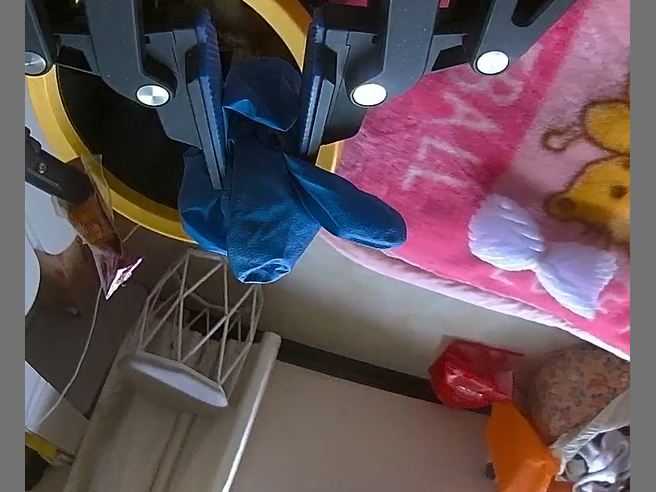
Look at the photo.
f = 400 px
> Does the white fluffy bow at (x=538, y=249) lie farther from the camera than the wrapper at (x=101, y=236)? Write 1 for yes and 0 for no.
1
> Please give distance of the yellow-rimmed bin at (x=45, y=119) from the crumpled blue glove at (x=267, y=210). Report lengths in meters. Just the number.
0.311
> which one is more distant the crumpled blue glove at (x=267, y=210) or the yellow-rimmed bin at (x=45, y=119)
yellow-rimmed bin
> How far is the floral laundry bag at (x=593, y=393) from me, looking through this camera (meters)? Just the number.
1.084
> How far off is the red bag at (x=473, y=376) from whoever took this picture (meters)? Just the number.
1.340
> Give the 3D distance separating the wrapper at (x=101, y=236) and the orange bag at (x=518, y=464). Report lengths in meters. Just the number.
1.481
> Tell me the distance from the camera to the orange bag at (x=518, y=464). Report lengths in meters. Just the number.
1.161
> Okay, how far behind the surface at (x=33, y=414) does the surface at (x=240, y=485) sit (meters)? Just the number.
0.449
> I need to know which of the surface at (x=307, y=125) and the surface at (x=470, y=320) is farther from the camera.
surface at (x=470, y=320)
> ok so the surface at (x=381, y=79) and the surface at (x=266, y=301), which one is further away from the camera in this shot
surface at (x=266, y=301)
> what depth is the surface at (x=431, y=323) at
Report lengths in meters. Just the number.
1.335
